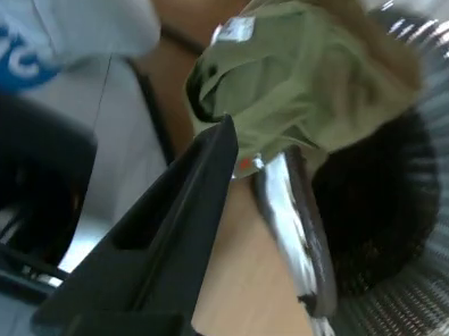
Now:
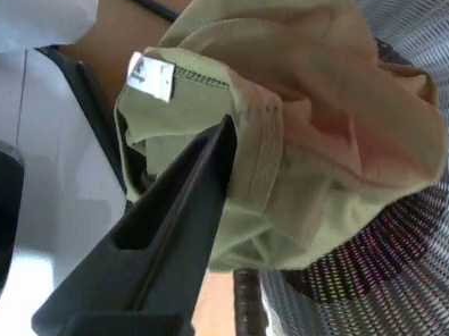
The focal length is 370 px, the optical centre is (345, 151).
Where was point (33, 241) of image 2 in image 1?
[95, 212]
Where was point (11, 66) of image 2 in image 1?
[98, 71]
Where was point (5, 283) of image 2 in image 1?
[69, 246]
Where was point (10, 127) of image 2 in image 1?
[91, 114]
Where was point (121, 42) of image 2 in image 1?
[165, 71]
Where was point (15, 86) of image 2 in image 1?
[99, 85]
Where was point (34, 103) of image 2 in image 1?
[111, 99]
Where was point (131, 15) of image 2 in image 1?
[176, 50]
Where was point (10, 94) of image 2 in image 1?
[95, 91]
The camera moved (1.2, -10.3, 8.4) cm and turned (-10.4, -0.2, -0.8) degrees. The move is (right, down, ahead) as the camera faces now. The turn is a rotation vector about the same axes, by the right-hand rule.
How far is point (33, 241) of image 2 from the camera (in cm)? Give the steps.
In image 1: (95, 212)
Lens distortion: too large to triangulate
Depth by eye ≈ 37.1 cm
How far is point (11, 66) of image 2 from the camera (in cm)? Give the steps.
In image 1: (98, 71)
Lens distortion: too large to triangulate
Depth by eye ≈ 33.9 cm
